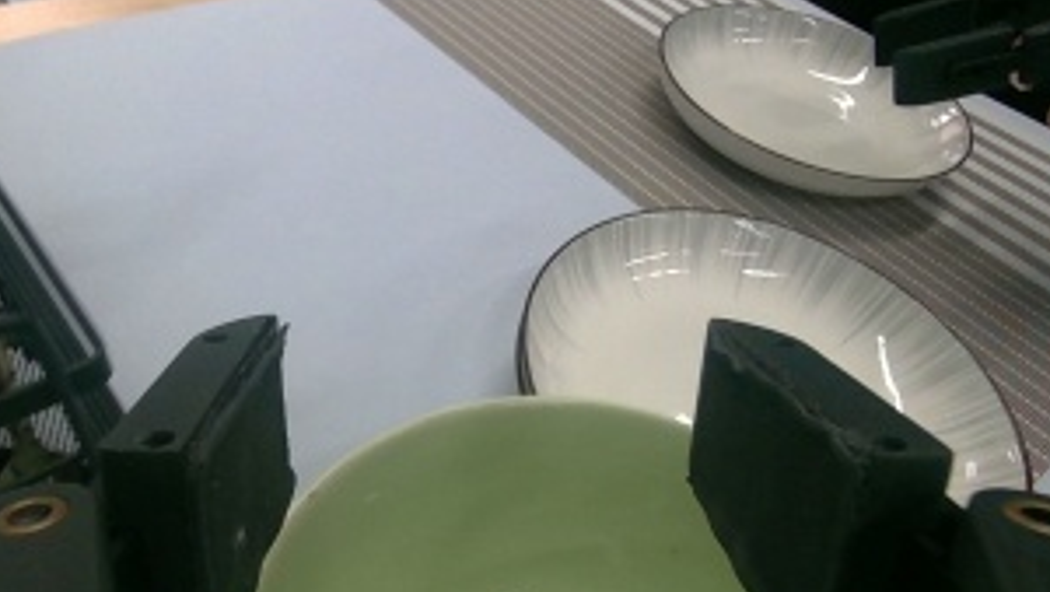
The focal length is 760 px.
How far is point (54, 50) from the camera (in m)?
0.408
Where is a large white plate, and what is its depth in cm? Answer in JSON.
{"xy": [663, 271], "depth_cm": 32.5}
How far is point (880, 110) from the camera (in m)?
0.461
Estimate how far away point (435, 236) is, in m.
0.353
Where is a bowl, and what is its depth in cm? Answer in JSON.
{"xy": [775, 85], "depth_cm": 48.6}
